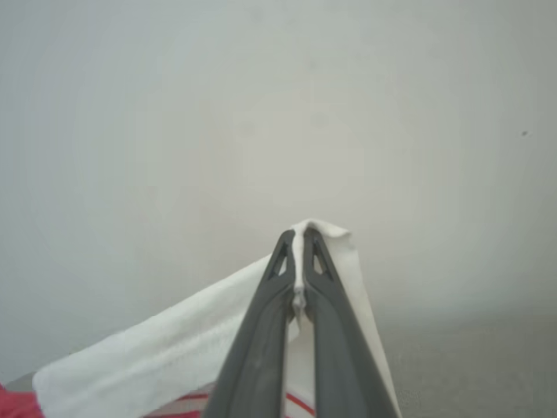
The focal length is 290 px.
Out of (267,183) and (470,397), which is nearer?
(470,397)

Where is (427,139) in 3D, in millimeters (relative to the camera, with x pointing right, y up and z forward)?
(212, 100, 388)

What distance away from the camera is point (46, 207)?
0.61m

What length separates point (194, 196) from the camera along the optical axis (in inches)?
20.24

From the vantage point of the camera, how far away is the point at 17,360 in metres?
0.82

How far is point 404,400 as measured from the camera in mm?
252

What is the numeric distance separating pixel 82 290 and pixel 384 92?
72.6 cm

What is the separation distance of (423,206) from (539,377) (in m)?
0.25

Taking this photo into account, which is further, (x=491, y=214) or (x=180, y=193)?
(x=180, y=193)

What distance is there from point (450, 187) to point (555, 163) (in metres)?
0.14

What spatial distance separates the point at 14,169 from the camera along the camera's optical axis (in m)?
0.60

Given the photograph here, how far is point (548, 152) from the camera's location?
0.35 metres

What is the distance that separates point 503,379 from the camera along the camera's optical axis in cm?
23.5

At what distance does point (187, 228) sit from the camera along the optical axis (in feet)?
1.76

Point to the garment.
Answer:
(171, 355)

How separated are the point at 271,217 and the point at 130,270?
1.085 ft

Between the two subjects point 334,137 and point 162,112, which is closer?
point 334,137

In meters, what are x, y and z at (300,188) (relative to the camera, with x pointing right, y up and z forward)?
(0.036, 0.032, 0.459)
